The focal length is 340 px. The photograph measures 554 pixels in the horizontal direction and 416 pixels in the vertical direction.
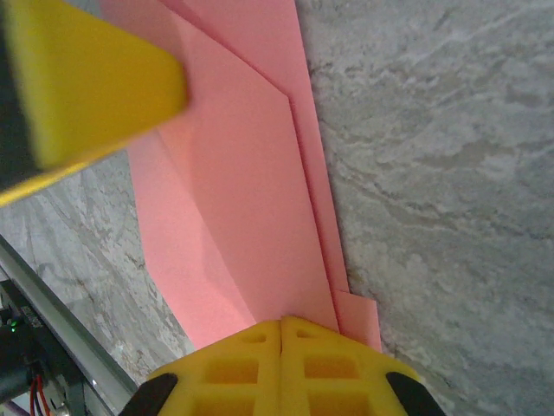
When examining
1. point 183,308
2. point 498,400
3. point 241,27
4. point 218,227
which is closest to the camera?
point 498,400

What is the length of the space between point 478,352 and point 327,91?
0.198 ft

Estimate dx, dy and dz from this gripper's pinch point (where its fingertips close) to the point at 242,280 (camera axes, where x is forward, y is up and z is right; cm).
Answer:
(1.0, 1.3, -1.2)

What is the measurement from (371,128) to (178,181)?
7.1 centimetres

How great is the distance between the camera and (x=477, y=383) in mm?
64

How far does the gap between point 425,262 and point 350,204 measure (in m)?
0.020

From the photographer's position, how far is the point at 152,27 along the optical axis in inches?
4.18

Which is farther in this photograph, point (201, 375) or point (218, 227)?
point (218, 227)

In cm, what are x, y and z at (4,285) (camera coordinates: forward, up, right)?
(35.3, -8.1, -28.8)

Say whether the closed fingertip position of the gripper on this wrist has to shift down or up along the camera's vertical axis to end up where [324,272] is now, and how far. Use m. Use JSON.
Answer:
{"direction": "up", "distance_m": 0.020}

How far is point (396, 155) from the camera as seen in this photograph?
67 millimetres

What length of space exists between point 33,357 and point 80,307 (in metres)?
0.121

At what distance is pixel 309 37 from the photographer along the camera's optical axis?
0.075m

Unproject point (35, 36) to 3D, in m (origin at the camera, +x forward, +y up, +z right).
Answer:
(0.064, 0.033, -0.046)

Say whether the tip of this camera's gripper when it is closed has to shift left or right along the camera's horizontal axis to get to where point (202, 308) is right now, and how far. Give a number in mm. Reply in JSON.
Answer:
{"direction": "left", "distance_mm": 28}

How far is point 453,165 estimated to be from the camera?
6.1cm

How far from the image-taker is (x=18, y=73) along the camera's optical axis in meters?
0.064

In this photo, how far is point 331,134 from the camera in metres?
0.076

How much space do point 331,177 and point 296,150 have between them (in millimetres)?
11

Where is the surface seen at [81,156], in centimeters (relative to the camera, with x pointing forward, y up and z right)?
(7.2, 1.1, -4.2)

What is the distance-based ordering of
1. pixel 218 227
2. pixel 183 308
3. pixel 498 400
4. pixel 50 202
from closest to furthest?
pixel 498 400
pixel 218 227
pixel 183 308
pixel 50 202

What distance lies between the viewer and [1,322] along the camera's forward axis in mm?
355

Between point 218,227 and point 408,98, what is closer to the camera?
point 408,98

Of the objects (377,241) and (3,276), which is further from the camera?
(3,276)

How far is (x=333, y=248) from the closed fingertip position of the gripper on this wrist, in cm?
3.2

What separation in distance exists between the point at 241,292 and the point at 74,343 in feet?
0.715

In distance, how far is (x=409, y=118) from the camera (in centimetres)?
6.4
